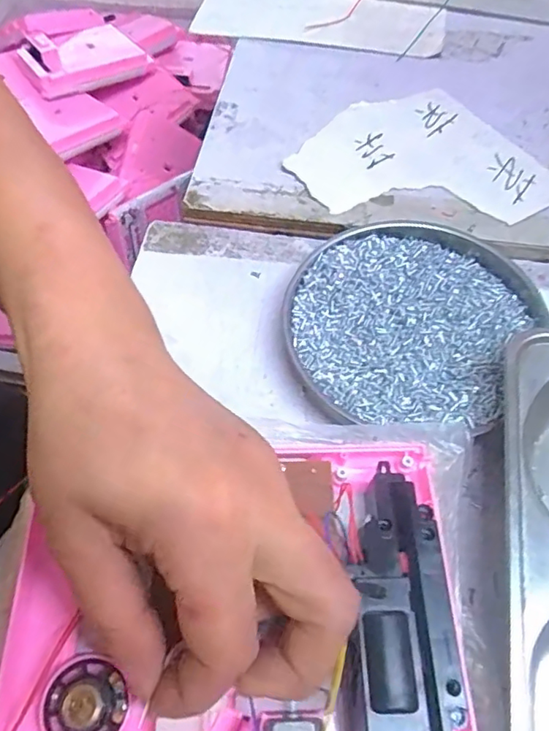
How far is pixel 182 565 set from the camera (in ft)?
0.51

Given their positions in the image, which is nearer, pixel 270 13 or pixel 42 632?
pixel 42 632

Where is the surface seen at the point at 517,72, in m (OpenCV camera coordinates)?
(0.190, -0.229, 0.433)

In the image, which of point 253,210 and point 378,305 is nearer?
point 378,305

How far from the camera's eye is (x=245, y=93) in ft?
1.36

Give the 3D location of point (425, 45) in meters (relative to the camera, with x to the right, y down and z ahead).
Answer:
(0.121, -0.257, 0.444)

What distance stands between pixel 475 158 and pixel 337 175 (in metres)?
0.10

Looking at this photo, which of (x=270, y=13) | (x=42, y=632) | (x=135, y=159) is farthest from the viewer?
(x=135, y=159)

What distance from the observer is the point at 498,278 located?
1.030 feet

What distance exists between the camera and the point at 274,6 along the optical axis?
469mm

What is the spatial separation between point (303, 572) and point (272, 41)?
426mm

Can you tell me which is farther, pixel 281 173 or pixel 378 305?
pixel 281 173

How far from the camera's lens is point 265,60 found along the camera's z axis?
0.44 metres

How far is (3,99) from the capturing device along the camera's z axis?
0.28 metres

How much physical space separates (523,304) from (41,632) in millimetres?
275

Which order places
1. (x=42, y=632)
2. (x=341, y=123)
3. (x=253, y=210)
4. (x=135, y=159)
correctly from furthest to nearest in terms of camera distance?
(x=135, y=159)
(x=341, y=123)
(x=253, y=210)
(x=42, y=632)

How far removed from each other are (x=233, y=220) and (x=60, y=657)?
25.5cm

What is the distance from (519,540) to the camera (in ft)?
0.72

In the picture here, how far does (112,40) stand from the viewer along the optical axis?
0.79m

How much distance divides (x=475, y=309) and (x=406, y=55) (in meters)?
0.26

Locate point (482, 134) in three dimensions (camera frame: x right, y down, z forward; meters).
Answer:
(0.145, -0.161, 0.385)

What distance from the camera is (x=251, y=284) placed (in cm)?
34.0

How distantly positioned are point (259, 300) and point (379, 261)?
0.243ft
